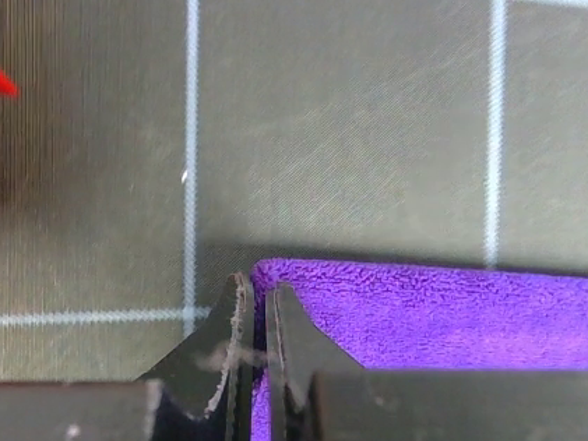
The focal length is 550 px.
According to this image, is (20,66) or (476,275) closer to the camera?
(20,66)

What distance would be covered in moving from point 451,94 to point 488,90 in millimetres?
14

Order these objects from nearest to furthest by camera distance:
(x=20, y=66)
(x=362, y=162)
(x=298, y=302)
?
(x=298, y=302), (x=20, y=66), (x=362, y=162)

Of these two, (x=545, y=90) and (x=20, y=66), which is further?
(x=545, y=90)

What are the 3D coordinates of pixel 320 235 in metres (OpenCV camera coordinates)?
(0.008, 0.005, 0.177)

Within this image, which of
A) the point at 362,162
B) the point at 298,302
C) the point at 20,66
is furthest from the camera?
the point at 362,162

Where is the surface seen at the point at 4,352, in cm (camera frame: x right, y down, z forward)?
(-8.3, 3.8, 15.2)

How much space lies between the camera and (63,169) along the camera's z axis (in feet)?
0.508

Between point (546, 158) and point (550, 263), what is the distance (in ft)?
0.124

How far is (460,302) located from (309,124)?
0.075 metres

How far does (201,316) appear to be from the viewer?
16.7cm

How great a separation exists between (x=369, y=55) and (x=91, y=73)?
87 millimetres

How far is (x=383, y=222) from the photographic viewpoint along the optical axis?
7.19 inches

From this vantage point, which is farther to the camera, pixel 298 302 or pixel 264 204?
pixel 264 204

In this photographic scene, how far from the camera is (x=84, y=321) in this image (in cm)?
15.8

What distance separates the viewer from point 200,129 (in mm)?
165

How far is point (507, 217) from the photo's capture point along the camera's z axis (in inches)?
7.70

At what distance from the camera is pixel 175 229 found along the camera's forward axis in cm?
16.4

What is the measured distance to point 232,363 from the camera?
0.089m

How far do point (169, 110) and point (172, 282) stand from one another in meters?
0.051

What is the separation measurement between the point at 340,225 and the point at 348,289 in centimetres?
2.1

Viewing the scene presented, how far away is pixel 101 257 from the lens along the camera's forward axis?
0.158m

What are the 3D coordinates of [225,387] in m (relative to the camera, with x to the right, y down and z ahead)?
(-0.010, 0.024, 0.078)
